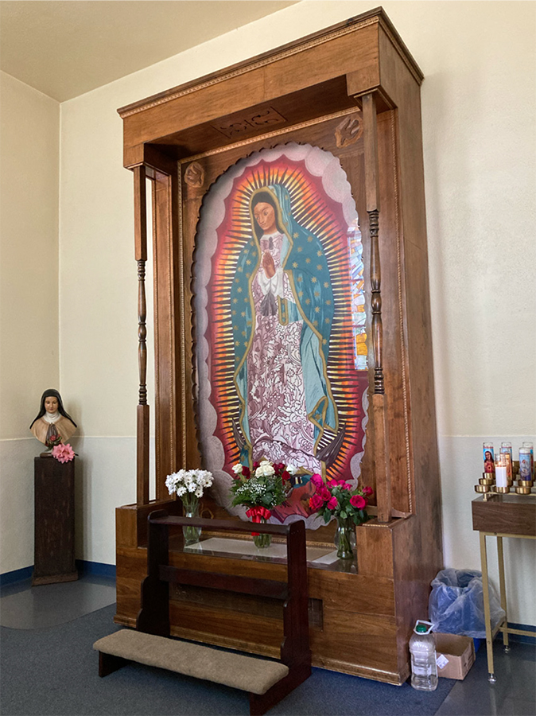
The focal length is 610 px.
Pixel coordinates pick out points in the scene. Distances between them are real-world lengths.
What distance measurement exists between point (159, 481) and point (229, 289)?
4.59 ft

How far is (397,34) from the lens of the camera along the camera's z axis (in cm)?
329

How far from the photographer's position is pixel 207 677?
2.54 metres

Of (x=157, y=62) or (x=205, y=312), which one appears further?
(x=157, y=62)

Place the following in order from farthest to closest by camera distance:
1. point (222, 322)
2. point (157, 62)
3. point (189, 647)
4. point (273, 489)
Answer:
point (157, 62), point (222, 322), point (273, 489), point (189, 647)

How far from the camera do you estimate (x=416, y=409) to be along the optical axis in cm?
331

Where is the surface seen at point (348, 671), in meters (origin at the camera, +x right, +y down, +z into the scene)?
(0.39, 1.49, 2.90)

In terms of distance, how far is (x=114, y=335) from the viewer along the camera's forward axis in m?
5.10

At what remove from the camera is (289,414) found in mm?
3848

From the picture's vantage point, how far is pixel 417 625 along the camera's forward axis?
2805 millimetres

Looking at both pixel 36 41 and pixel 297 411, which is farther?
pixel 36 41

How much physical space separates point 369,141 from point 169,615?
9.30ft

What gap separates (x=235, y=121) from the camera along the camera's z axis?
3752 millimetres

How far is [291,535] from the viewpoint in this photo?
2.90 meters

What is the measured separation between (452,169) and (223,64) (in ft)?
6.80

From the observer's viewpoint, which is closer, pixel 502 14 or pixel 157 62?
pixel 502 14

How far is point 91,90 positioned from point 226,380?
10.2ft

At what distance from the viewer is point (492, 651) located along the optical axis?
117 inches

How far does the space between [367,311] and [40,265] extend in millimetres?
3165

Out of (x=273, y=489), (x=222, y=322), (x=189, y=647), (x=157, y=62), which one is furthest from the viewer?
(x=157, y=62)

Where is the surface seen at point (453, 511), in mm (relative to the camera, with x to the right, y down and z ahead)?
(1067, 884, 3492)

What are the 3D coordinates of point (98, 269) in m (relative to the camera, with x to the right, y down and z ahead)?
(-1.46, -0.76, 5.24)

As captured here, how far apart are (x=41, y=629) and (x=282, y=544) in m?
1.56
